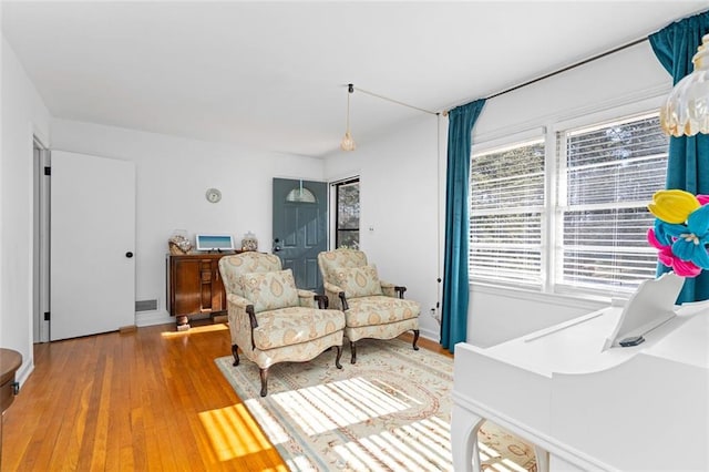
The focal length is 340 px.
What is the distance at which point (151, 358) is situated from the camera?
3.31 meters

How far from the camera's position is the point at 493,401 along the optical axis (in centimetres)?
98

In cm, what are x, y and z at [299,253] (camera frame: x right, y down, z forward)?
(-90, 28, 566)

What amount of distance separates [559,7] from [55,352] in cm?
508

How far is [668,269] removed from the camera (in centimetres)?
224

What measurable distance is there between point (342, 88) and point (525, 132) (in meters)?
1.69

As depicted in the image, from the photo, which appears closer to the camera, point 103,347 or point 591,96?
point 591,96

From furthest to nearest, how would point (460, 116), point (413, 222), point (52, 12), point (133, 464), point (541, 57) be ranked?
point (413, 222)
point (460, 116)
point (541, 57)
point (52, 12)
point (133, 464)

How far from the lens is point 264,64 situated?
2754 mm

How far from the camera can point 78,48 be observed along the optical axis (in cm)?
253

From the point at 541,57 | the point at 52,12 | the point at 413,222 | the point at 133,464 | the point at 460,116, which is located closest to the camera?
the point at 133,464

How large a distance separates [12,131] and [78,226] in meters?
1.59

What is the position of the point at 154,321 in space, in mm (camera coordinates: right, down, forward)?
(-2668, 1146, 4602)

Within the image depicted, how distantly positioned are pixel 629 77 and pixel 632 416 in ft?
8.77

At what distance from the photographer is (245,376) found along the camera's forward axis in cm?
288

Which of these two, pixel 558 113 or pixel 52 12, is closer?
pixel 52 12

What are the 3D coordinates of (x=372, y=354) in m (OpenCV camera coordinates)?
(0.18, 1.17, 3.41)

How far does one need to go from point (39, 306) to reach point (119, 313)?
74cm

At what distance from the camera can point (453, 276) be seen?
11.6ft

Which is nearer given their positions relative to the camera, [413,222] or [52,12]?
[52,12]

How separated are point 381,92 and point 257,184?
9.29ft

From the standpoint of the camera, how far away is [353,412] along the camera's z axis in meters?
2.29

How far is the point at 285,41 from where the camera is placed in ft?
7.93
